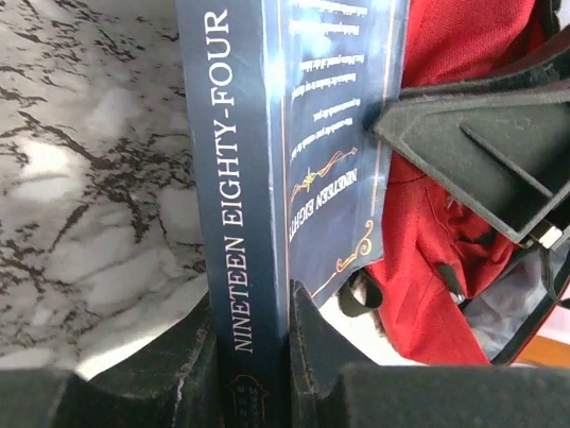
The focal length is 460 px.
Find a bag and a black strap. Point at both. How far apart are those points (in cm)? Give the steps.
Bag: pixel (464, 291), depth ~ 35.2 cm
Black strap: pixel (355, 309), depth ~ 26.9 cm
Offset in the image plane ~ 9.7 cm
Depth offset = 35.2 - 26.9 = 8.3 cm
Total distance = sqrt(offset in the image plane**2 + depth offset**2) = sqrt(9.7**2 + 8.3**2) = 12.8 cm
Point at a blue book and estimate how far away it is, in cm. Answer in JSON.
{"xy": [307, 198], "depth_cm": 13.6}
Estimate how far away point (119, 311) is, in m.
0.140
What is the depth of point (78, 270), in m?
0.125
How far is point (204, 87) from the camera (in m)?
0.079
